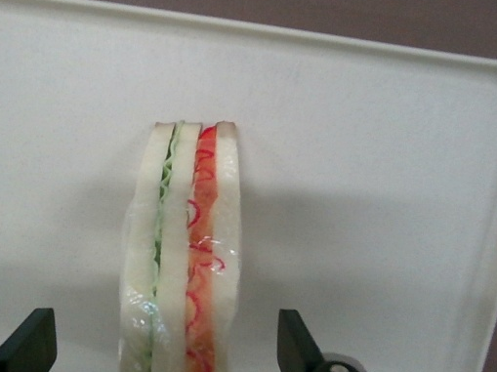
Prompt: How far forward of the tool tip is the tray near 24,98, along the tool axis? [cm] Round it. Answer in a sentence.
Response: Measured along the approach axis, the fingertips are short of the tray near 24,98 by 6 cm.

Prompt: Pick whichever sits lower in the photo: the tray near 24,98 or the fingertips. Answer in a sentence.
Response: The fingertips are lower in the photo.

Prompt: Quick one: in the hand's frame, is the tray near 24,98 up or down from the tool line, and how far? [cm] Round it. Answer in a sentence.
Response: Looking through the wrist camera, the vertical separation between the gripper's forward line and the tray near 24,98 is 10 cm up.

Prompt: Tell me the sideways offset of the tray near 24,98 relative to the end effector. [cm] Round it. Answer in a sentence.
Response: The side offset from the fingertips to the tray near 24,98 works out to 8 cm to the left.

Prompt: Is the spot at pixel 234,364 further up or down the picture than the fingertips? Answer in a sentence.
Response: In the picture, the spot at pixel 234,364 appears further down.

